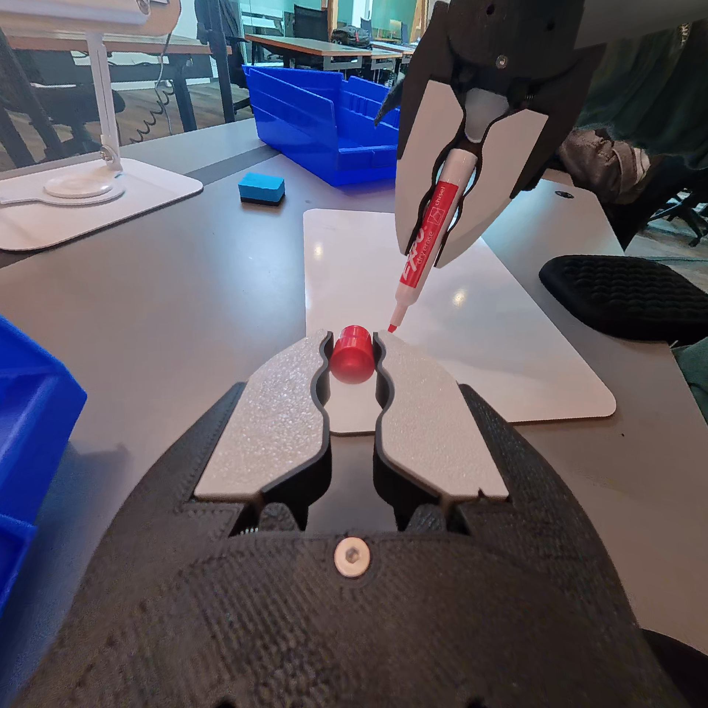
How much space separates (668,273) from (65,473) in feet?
1.852

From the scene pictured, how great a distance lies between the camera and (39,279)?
24.3cm

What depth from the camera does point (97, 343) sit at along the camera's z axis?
0.207m

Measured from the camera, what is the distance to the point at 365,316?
0.258m

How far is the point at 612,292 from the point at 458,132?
0.804ft

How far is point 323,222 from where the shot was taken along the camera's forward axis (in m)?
0.368

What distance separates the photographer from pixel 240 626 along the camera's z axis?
4.2 centimetres

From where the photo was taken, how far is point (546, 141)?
0.161 metres

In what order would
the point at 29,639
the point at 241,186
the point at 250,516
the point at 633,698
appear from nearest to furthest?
the point at 633,698, the point at 250,516, the point at 29,639, the point at 241,186

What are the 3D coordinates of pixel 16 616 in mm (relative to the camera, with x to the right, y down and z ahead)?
(-130, 101, 115)

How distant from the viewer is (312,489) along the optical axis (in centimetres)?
7.3

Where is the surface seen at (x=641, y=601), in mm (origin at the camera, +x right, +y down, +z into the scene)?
(137, 118, 142)

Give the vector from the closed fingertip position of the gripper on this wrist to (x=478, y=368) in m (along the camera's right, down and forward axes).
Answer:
(0.098, 0.020, 0.087)

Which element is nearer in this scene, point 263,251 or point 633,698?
point 633,698

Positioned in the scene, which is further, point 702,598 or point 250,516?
point 702,598

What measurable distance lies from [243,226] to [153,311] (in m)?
0.159

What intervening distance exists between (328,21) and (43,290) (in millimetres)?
5757

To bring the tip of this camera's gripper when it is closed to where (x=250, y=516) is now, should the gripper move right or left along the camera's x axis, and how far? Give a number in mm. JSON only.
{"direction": "left", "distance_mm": 21}

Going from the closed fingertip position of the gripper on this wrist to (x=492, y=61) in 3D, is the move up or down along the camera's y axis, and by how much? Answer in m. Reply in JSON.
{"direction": "up", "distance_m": 0.143}

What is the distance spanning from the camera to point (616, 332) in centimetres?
27.8

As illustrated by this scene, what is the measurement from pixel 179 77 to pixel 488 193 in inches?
89.23

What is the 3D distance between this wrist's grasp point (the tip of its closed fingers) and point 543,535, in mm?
104

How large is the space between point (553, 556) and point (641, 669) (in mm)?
15

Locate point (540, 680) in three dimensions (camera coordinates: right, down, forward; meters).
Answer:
(0.024, 0.042, 0.038)

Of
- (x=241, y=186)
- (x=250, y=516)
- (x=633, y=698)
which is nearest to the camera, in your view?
(x=633, y=698)

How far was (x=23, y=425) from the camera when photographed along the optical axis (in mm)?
114
